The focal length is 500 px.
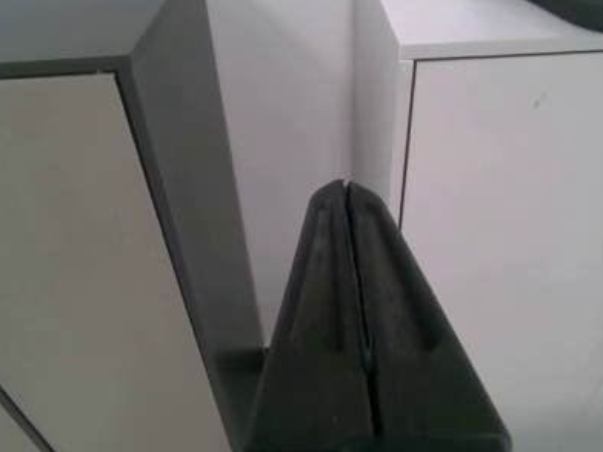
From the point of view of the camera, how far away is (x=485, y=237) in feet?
1.469

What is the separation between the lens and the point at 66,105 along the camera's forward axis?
35.3 centimetres

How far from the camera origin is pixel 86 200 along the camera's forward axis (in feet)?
1.335

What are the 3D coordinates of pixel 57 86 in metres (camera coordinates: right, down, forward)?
(-0.168, -0.096, 0.345)

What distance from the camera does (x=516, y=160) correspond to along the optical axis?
399mm

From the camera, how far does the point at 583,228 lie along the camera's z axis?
44.8 centimetres

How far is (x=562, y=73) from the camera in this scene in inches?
14.02

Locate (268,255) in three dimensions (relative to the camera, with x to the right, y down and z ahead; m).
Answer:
(-0.056, 0.051, 0.859)

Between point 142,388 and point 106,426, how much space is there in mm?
106

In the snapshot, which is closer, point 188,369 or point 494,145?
point 494,145

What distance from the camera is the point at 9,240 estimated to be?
16.87 inches

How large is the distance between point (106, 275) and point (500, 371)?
452mm

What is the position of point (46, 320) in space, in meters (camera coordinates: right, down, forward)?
(-0.249, 0.092, 0.491)

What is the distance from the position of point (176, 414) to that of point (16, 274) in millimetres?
273

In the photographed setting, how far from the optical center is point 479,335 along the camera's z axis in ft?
1.778

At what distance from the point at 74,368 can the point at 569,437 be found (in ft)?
2.306

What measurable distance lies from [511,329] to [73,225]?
0.447 m

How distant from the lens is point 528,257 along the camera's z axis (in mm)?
466

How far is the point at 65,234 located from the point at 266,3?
363mm

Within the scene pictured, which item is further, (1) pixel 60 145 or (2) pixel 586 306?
(2) pixel 586 306
